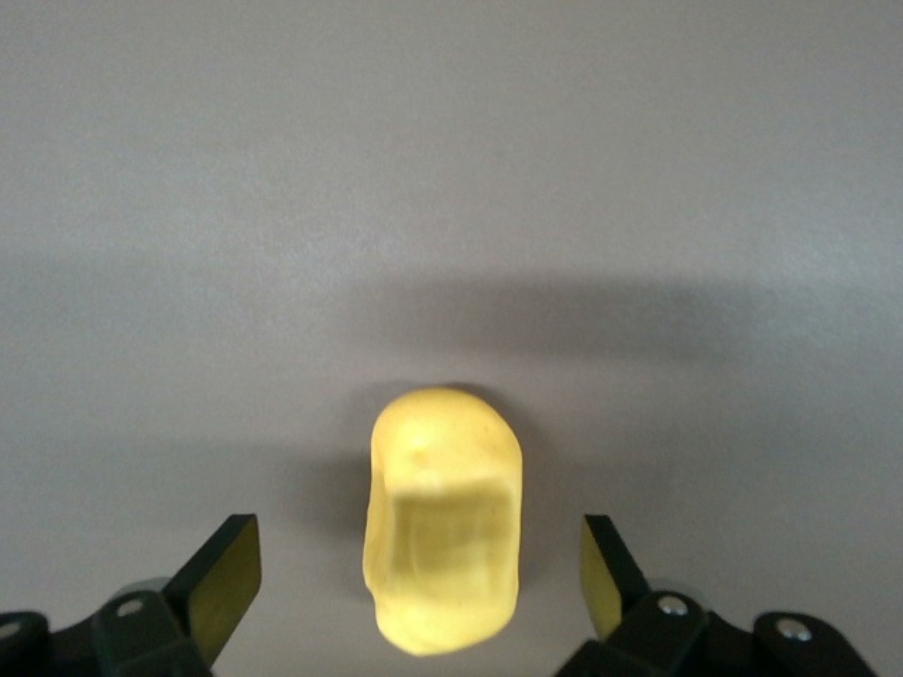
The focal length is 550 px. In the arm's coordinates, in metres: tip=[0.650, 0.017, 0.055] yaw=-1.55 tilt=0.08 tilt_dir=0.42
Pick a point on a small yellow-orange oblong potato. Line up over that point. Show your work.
Small yellow-orange oblong potato: at (443, 514)
Where the gripper would land: (423, 541)
Error right in the image ≈ 0.007 m
Error up in the image ≈ 0.009 m
Image right, in the arm's axes = (cos(yaw), sin(yaw)) = (cos(-1.55), sin(-1.55)) = (0.021, -1.000)
Image up, in the arm's axes = (-sin(yaw), cos(yaw)) = (1.000, 0.021)
Move = error right × image right + error up × image up = 0.007 × (0.021, -1.000) + 0.009 × (1.000, 0.021) = (0.009, -0.007) m
New position = tip + move = (0.650, 0.017) + (0.009, -0.007) = (0.659, 0.010) m
Length of the move = √(0.009² + (-0.007)²) = 0.011 m
Already lined up (within 0.02 m)? 0.011 < 0.02, so yes
